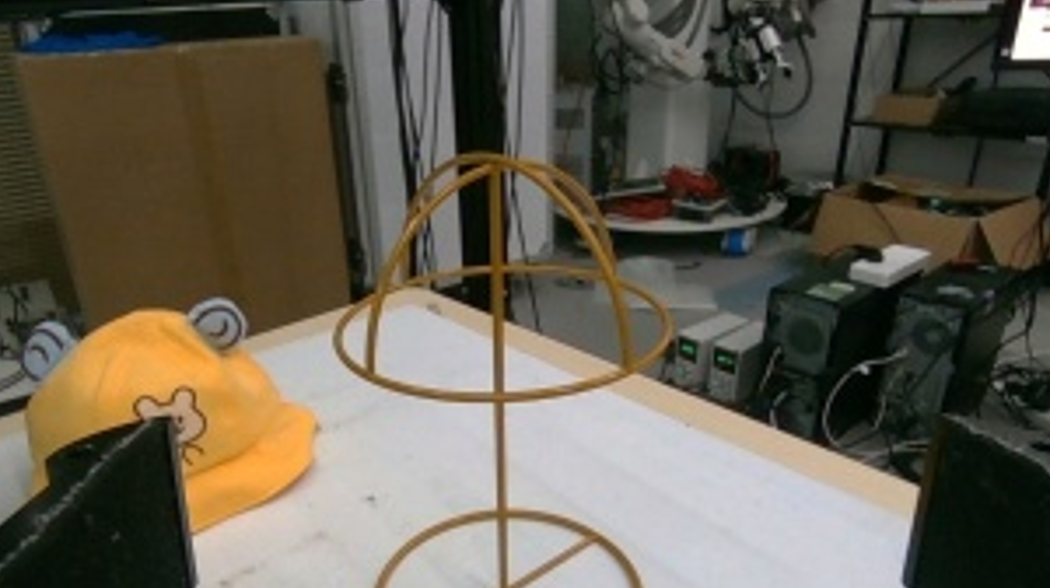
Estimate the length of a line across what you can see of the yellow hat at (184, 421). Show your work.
Real span ≈ 19.6 cm
Edges: (26, 421), (313, 421)
Apparent span = 313 − 26 = 287 px
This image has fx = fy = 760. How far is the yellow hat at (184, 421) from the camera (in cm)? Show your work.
Depth = focal length × real span / apparent span = 760 × 19.6 / 287 = 51.9 cm
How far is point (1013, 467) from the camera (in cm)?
8.1
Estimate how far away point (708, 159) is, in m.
3.552
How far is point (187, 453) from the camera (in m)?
0.522
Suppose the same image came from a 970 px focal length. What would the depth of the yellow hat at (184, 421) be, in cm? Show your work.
Depth = focal length × real span / apparent span = 970 × 19.6 / 287 = 66.2 cm
